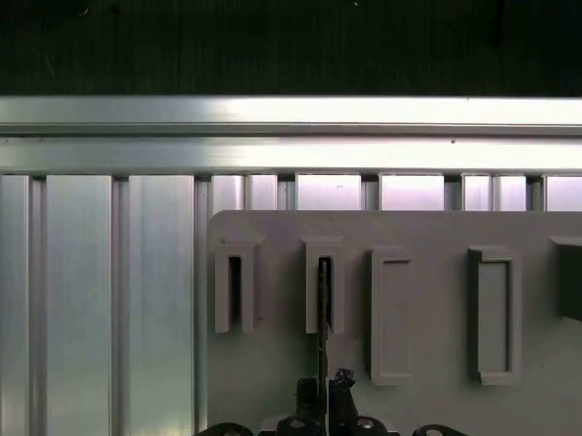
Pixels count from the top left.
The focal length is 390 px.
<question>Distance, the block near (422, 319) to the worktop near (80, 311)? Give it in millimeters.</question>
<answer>160mm</answer>
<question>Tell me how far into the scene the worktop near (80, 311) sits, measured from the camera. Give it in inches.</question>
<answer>7in</answer>
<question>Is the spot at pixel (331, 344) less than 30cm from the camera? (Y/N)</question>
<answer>Y</answer>
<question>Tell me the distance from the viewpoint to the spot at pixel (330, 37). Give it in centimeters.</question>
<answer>100cm</answer>
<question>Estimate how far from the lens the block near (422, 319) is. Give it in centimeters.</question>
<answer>18cm</answer>
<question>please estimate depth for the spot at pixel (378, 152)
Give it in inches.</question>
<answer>7in</answer>
